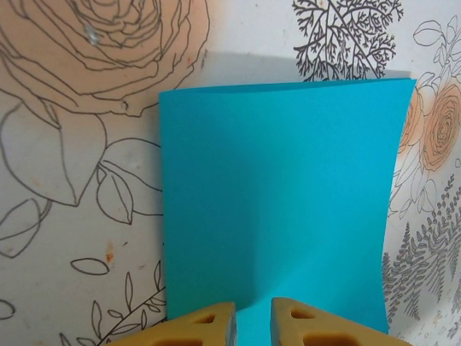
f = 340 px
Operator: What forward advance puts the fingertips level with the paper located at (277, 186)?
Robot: 0.4 in
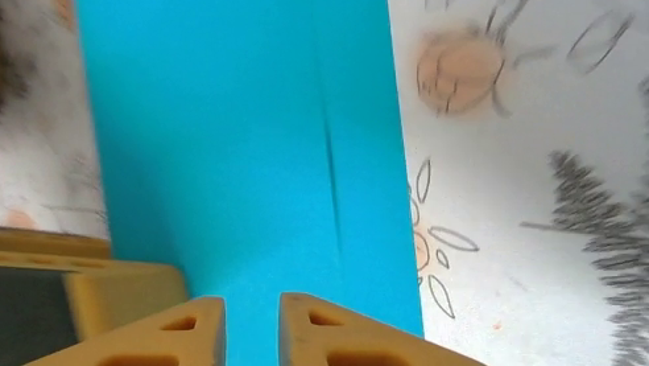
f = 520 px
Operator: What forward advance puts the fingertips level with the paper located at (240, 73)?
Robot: 2.6 in
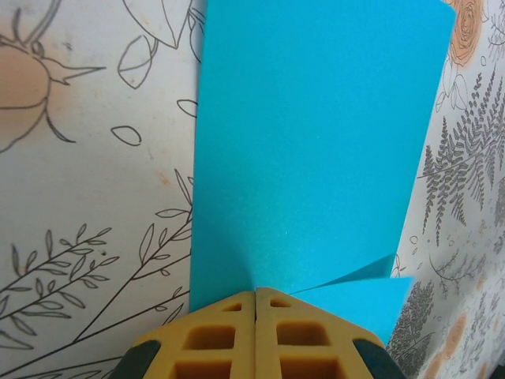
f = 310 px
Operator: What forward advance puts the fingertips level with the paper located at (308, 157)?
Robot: 0.9 in
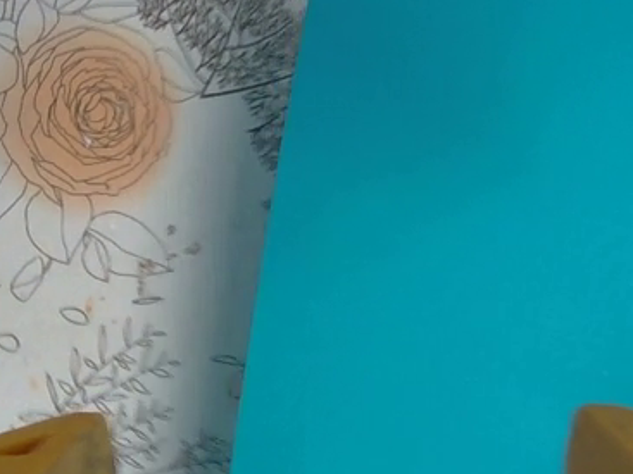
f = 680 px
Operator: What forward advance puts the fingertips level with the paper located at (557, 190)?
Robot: 2.9 in
